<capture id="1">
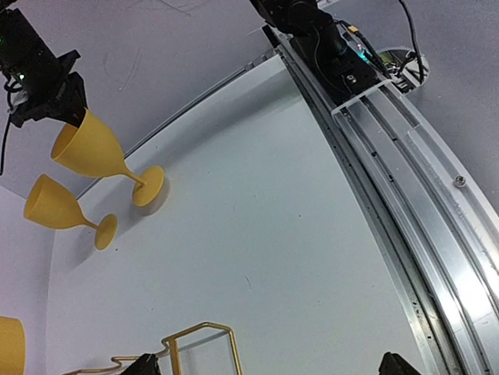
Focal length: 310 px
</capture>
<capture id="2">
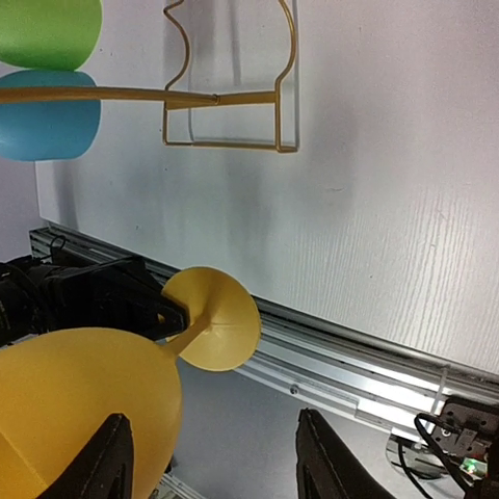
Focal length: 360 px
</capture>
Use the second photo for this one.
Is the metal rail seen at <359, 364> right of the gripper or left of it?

right

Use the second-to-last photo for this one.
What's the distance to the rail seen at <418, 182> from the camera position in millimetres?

289 millimeters

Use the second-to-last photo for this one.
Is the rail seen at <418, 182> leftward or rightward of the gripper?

right

